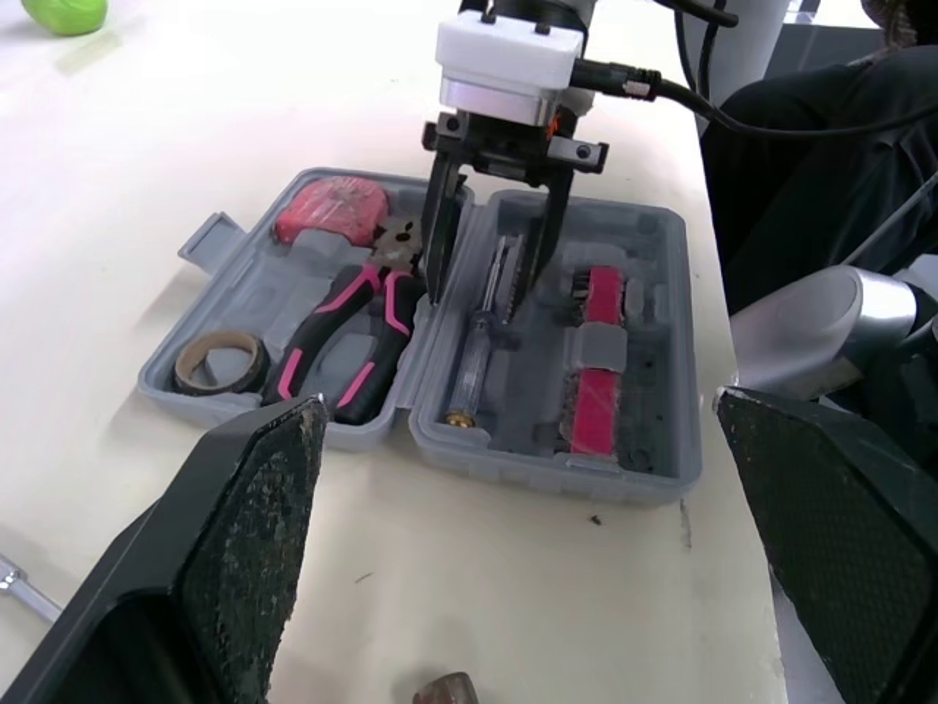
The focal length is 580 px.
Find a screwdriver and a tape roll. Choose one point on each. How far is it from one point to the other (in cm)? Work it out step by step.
Screwdriver: at (463, 404), depth ~ 25.4 cm
Tape roll: at (194, 355), depth ~ 26.5 cm
Difference in the image plane ~ 12.7 cm
Depth difference = 26.5 - 25.4 = 1.1 cm
Straight-line distance = sqrt(difference in the image plane**2 + depth difference**2) = sqrt(12.7**2 + 1.1**2) = 12.7 cm
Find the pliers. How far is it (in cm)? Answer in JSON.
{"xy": [386, 275], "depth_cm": 30.9}
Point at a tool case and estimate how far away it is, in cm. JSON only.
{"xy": [266, 286], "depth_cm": 30.4}
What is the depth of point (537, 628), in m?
0.202
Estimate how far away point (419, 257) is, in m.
0.322
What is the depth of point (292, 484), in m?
0.085
